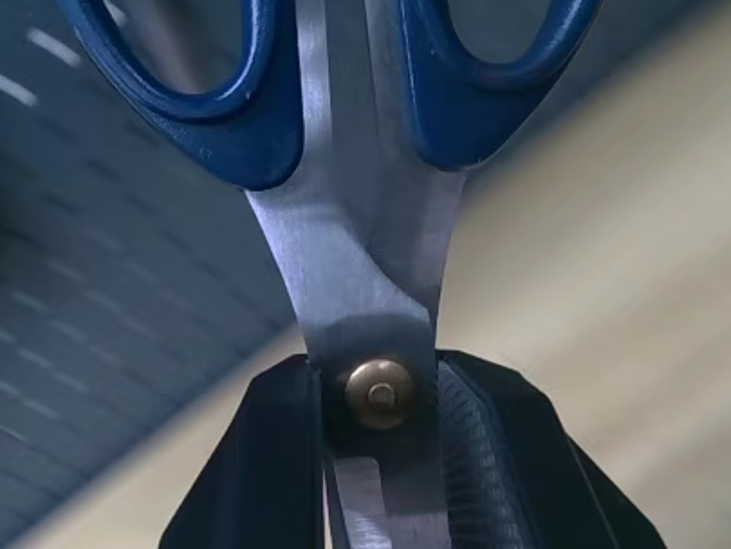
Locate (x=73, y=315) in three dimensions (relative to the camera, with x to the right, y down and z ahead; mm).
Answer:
(-144, 20, 343)

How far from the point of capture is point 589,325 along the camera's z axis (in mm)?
287

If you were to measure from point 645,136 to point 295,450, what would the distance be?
29.9cm

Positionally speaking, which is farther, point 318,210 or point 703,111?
point 703,111

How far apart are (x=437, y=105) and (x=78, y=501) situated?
40.5cm

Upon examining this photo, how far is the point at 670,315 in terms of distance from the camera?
27.0cm

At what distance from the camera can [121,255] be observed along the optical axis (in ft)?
1.09

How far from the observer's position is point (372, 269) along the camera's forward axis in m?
0.09

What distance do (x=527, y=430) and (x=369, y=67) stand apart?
4.7cm

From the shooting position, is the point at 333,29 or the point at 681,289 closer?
the point at 333,29

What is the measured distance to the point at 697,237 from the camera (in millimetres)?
283

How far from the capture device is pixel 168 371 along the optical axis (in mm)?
382

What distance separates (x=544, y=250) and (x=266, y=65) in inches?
10.05

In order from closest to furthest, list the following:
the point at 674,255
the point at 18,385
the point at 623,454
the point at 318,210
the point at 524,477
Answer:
1. the point at 524,477
2. the point at 318,210
3. the point at 623,454
4. the point at 674,255
5. the point at 18,385

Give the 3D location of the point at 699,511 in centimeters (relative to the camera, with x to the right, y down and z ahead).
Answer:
(10.4, 7.4, 22.3)

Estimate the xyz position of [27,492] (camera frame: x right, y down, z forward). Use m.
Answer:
(-0.200, 0.129, 0.405)

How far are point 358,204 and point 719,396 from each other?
7.85 inches

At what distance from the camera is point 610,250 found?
30.2 cm

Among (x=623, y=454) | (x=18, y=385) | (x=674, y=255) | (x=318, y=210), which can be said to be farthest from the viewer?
(x=18, y=385)

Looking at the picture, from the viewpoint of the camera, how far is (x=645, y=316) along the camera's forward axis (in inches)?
10.84

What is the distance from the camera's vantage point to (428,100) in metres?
0.09

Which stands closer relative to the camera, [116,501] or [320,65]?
[320,65]

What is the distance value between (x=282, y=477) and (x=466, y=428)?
2.5 cm
